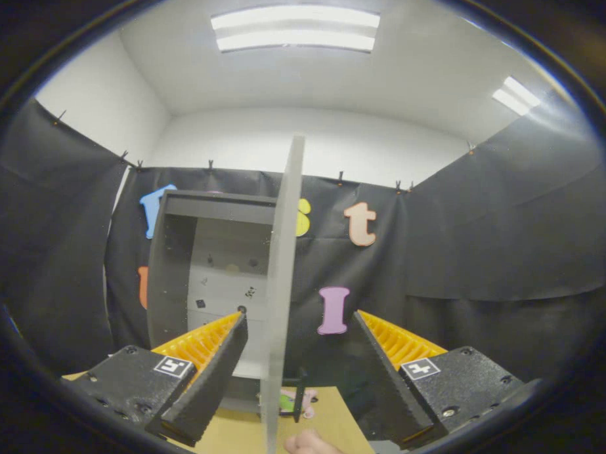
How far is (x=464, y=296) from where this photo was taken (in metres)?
0.610

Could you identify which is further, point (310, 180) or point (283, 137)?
point (283, 137)

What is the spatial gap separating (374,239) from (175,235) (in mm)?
903

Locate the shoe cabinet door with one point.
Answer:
[281,288]

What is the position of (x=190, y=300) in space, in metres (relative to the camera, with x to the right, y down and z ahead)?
(-0.450, 0.329, 0.726)

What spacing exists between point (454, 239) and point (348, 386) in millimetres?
1036

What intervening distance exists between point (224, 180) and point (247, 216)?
63.4 centimetres

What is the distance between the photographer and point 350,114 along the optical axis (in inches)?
75.84

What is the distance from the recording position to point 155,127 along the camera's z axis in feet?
5.372

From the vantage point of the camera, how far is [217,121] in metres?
1.892

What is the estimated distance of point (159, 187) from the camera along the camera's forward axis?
3.497ft

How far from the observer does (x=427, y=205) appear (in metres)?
0.944

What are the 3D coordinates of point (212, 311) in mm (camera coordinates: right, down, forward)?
(-354, 378, 727)

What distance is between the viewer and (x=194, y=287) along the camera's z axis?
0.745 metres

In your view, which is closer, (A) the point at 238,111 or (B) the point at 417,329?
(B) the point at 417,329

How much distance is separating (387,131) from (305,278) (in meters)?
1.845

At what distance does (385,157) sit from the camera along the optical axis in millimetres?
1761

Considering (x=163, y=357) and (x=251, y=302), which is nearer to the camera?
(x=163, y=357)
